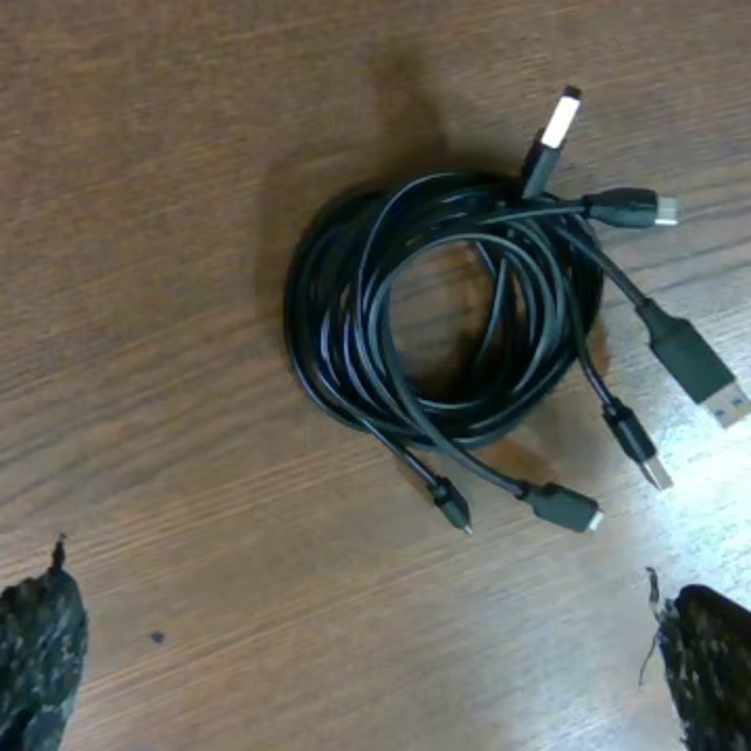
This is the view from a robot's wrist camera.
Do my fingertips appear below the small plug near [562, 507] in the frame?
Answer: Yes.
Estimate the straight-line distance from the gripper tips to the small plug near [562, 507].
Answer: I'd put it at 13.6cm.
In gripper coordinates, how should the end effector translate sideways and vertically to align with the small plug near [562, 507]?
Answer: Move the gripper 5.6cm right and 6.2cm down.
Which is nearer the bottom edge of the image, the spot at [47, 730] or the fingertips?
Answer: The spot at [47, 730] is closer to the bottom edge than the fingertips.
